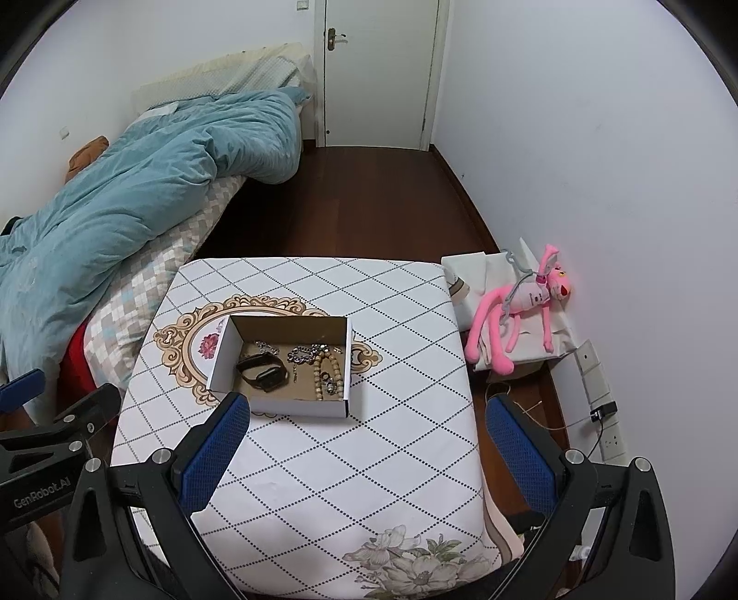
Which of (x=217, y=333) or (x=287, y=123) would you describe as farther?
(x=287, y=123)

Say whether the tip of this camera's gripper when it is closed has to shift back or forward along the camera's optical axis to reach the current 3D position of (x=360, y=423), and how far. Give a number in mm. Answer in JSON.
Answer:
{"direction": "forward", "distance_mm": 234}

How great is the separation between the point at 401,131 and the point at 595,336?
83.79 inches

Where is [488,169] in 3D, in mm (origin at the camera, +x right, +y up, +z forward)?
(615, 720, 1199)

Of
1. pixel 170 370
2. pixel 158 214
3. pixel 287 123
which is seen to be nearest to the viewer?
pixel 170 370

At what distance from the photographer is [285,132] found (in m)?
1.154

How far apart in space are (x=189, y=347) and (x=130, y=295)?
213 mm

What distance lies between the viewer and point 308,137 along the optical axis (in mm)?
2005

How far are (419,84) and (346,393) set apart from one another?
2.318 metres

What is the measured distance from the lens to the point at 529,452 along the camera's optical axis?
0.231 ft

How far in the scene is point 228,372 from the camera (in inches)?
14.37

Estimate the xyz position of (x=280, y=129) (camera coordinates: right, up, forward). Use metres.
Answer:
(-0.410, 0.874, 1.110)

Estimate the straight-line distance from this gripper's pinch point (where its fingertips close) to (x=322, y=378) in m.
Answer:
0.284

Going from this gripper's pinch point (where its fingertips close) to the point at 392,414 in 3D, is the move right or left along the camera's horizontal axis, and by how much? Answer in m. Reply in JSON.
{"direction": "right", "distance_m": 0.035}

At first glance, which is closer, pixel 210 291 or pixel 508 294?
pixel 210 291

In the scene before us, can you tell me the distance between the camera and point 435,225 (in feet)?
4.677

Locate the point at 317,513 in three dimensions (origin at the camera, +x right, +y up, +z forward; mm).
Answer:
(-61, -250, 284)

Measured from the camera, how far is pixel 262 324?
39.2cm

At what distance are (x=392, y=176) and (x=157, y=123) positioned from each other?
1.664 metres

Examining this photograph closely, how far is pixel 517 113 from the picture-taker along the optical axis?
0.824 meters

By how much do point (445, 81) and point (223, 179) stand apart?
5.914 feet

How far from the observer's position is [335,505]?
292 millimetres

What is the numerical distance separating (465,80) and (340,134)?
3.735 feet

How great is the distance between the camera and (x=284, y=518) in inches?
10.83

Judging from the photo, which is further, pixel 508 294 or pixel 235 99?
pixel 235 99

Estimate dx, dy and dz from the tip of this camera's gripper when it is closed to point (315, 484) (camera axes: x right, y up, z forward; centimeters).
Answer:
(-6.6, -18.2, 17.9)

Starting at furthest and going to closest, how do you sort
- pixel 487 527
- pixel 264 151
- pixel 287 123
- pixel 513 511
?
pixel 287 123 > pixel 264 151 > pixel 513 511 > pixel 487 527
